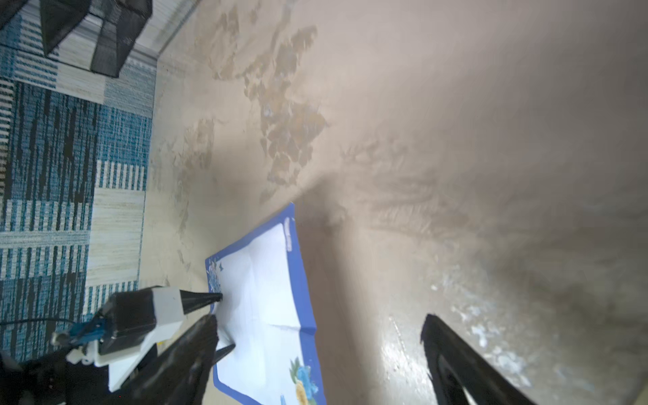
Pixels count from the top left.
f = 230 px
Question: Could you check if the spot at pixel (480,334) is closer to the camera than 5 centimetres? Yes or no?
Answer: No

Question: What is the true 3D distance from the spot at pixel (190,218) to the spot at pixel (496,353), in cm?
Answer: Around 42.1 centimetres

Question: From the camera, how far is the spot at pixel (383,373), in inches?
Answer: Around 5.9 inches

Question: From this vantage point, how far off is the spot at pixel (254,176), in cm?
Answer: Around 26.6 centimetres

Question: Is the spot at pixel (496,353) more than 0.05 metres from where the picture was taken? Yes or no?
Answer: Yes

